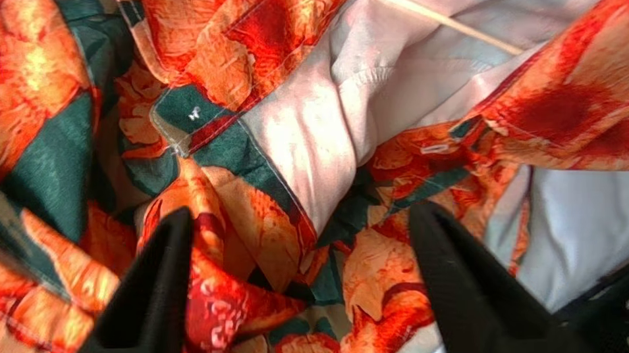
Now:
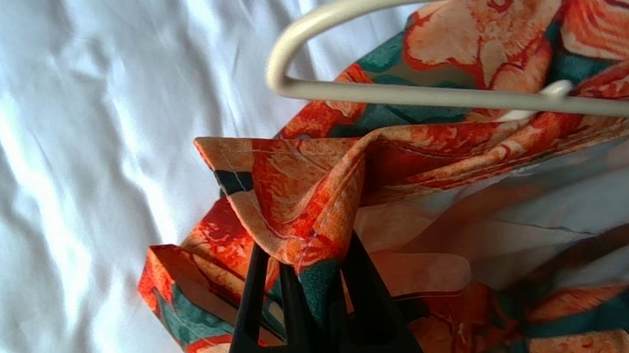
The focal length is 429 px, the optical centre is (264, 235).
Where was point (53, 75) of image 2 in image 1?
out of view
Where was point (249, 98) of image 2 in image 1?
out of view
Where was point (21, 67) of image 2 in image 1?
out of view
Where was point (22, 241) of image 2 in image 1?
out of view
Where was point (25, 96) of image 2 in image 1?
out of view
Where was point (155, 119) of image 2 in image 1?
out of view
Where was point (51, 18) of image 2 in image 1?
out of view
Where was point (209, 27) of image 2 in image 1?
out of view
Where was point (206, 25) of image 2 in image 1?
out of view
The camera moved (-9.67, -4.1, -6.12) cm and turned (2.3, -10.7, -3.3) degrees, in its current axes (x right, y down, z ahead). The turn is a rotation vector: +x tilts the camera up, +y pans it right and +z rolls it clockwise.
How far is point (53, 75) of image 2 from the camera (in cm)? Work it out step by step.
Match in image 1: out of view, so can't triangulate
Depth: about 24.0 cm
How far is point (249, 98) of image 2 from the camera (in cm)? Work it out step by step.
Match in image 1: out of view, so can't triangulate
Depth: about 26.1 cm
